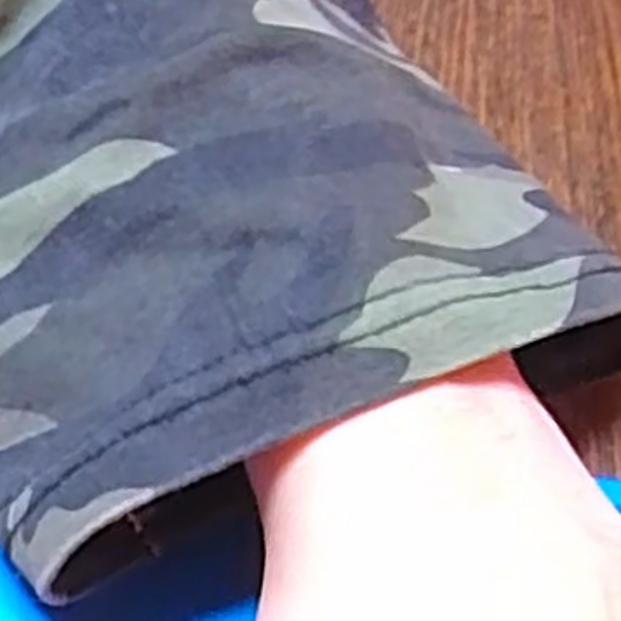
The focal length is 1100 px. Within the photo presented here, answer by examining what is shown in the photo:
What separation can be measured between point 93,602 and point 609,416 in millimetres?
102

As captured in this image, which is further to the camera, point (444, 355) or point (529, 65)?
point (529, 65)

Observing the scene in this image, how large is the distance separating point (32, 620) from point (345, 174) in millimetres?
89

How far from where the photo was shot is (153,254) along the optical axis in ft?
0.576

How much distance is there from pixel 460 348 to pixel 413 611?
0.128 feet

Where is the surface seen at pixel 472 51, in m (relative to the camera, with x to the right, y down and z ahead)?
(0.040, -0.064, 0.273)

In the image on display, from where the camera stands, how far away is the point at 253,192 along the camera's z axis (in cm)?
17.6

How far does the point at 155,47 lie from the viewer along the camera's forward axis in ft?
0.625

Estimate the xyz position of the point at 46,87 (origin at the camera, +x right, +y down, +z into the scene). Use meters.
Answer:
(-0.047, -0.040, 0.197)

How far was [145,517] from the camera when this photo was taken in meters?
0.186

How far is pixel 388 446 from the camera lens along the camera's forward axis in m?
0.156

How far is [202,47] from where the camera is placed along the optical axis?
0.620 feet

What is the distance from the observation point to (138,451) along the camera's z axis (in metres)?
0.156

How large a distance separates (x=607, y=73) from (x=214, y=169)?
0.426ft

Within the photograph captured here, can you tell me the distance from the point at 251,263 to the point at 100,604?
6.2cm

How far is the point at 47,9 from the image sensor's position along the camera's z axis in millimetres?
205

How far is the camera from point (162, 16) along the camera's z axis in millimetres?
194

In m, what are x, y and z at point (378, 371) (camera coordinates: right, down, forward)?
(0.010, 0.009, 0.158)
